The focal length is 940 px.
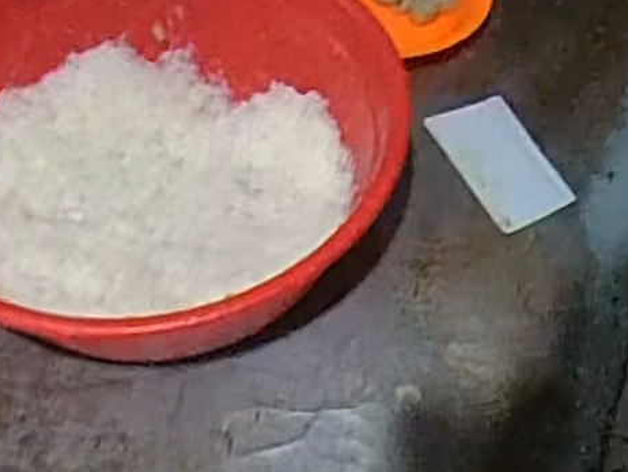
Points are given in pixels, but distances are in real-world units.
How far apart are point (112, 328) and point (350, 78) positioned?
0.355 metres

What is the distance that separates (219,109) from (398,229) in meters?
0.231

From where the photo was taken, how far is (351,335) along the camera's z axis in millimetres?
786

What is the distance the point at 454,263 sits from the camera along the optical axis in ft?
2.735

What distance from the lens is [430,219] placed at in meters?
0.841

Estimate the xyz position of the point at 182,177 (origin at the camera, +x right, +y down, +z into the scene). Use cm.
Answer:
(-12.1, -5.4, 86.9)

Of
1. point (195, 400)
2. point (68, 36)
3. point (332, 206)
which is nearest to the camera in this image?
point (195, 400)

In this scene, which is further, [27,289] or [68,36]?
[68,36]

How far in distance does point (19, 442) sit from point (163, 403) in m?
0.116

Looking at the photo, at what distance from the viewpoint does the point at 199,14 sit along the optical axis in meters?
0.906

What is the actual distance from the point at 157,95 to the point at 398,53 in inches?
9.68

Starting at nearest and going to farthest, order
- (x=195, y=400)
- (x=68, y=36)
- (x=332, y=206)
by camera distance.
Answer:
(x=195, y=400), (x=332, y=206), (x=68, y=36)

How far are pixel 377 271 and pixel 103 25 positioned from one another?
376 mm

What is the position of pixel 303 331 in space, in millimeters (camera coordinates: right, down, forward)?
(-8, 80, 790)

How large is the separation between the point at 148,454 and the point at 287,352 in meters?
0.137

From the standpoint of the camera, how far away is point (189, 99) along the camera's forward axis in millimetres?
931

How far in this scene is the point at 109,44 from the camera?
0.942m

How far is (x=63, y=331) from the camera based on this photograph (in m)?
0.649

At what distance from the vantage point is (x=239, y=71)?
36.27 inches

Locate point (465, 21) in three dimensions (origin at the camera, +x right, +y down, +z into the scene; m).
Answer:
(0.163, -0.231, 1.006)

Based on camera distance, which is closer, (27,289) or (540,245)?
(27,289)

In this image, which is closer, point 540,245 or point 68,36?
point 540,245

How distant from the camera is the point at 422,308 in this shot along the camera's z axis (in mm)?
806
